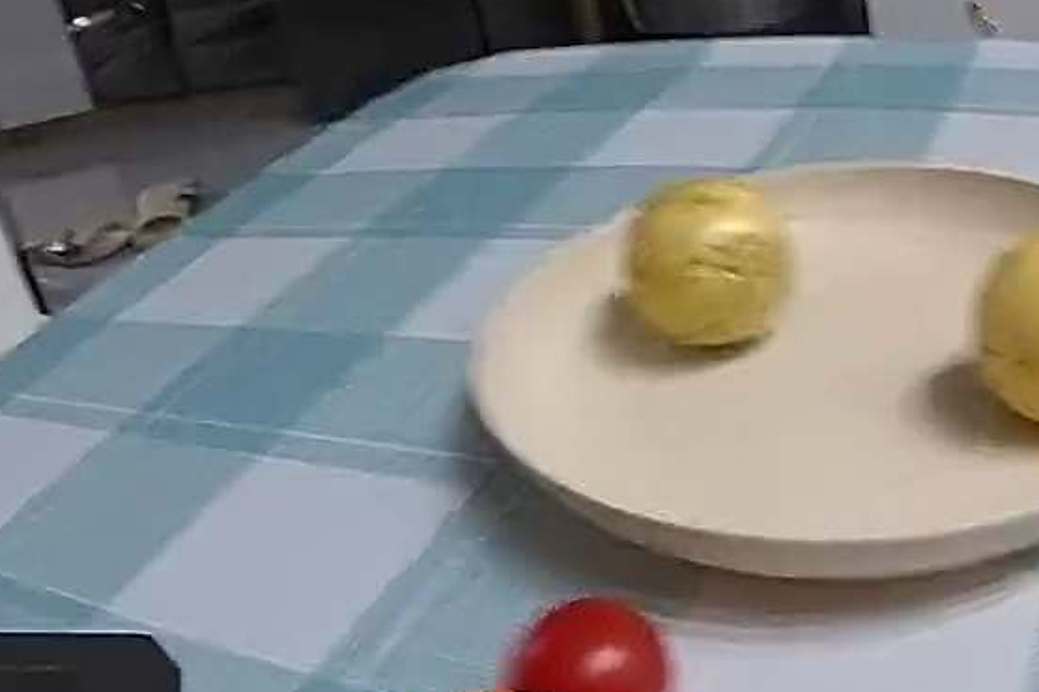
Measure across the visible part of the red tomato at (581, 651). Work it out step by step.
Real size: about 3.0 cm
Opposite edges: (527, 630), (668, 685)
Size in pixels = sqrt((668 - 527)^2 + (685 - 630)^2) = 151 px
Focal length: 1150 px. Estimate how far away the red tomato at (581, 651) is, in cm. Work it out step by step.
Depth = focal length * real size / size in pixels = 1150 * 3.0 / 151 = 22.8 cm
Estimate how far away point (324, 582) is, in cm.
31.3
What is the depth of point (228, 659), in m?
0.30
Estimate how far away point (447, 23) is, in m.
2.11
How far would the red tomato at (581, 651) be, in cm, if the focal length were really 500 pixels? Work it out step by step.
Depth = focal length * real size / size in pixels = 500 * 3.0 / 151 = 9.9 cm
